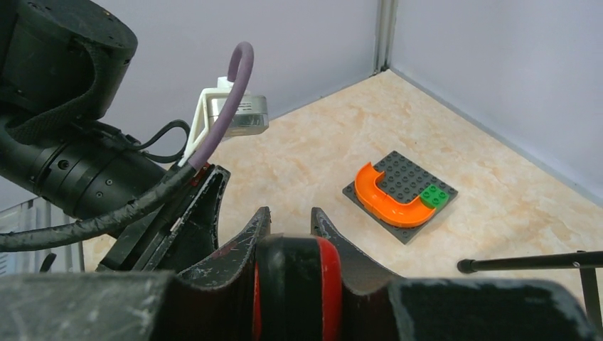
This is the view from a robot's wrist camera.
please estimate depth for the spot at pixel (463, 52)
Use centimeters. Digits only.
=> 57.1
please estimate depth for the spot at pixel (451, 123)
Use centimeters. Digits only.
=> 58.8
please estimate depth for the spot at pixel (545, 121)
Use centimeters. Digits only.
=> 49.6
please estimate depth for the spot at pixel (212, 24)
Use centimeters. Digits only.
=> 52.4
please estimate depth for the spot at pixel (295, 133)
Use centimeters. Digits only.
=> 61.5
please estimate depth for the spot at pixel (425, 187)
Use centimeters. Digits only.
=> 48.6
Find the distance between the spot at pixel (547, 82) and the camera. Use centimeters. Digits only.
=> 46.8
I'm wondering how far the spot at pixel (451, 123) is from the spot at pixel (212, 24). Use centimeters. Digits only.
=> 47.5
